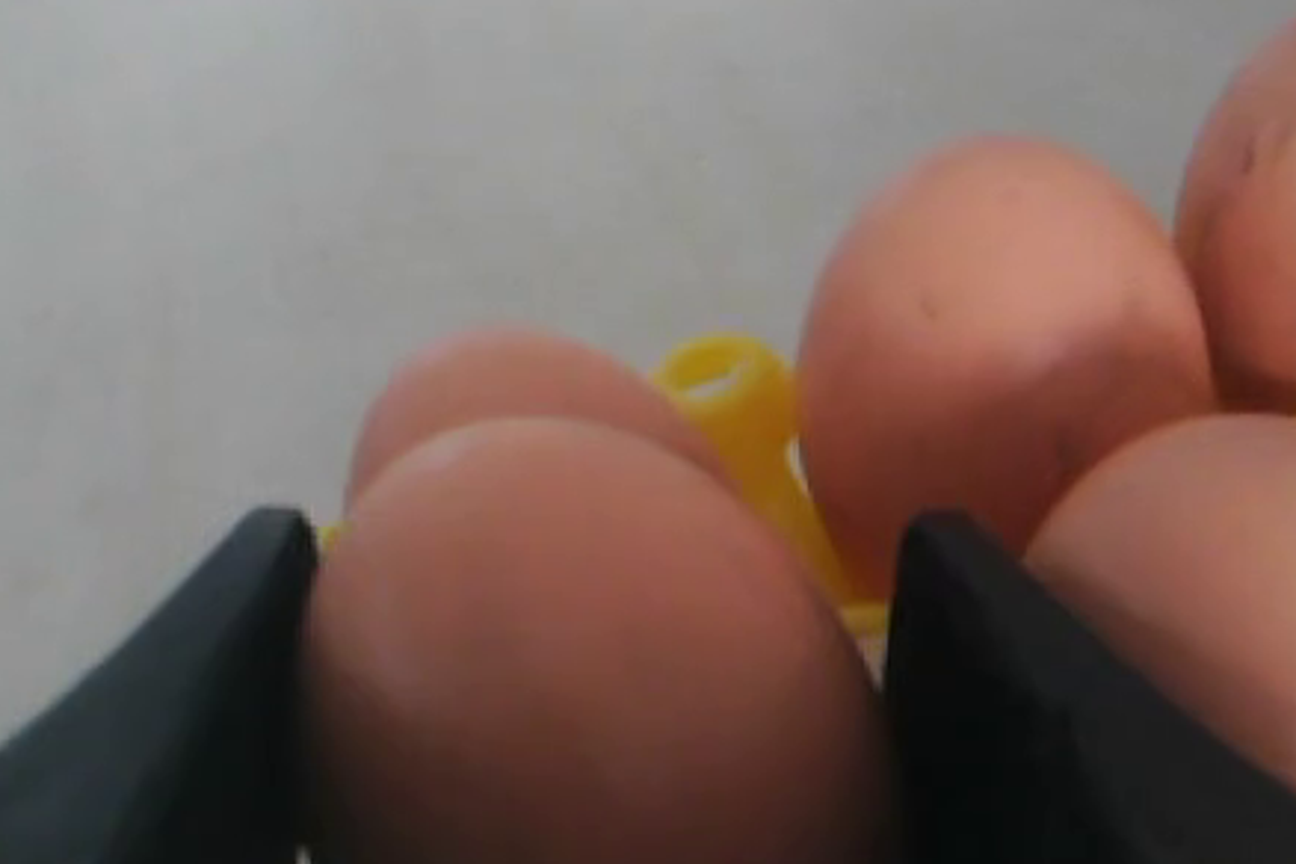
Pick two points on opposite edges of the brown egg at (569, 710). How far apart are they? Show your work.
True size ~ 3.9 cm
Edges: (303, 710), (880, 710)
Size in pixels = 880 - 303 = 577 px
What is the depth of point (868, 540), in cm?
15.9
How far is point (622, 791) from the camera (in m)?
0.09
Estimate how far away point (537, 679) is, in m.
0.09
